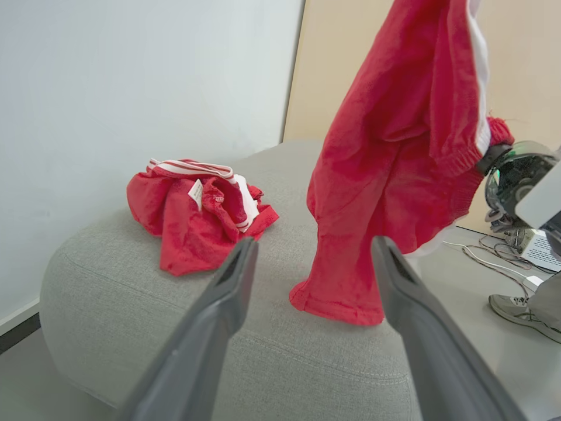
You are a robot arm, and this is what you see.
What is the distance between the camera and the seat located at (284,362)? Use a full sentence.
Along the camera's viewing axis, the seat located at (284,362) is 31.1 cm out.
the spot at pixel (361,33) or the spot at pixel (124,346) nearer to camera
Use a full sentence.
Comparing the spot at pixel (361,33) with the spot at pixel (124,346), the nearer to the camera is the spot at pixel (124,346).
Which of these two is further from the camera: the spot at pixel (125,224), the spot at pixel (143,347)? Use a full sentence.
For the spot at pixel (125,224) versus the spot at pixel (143,347), the deeper object is the spot at pixel (125,224).
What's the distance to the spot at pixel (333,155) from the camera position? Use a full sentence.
The distance between the camera and the spot at pixel (333,155) comes out to 21.2 cm.
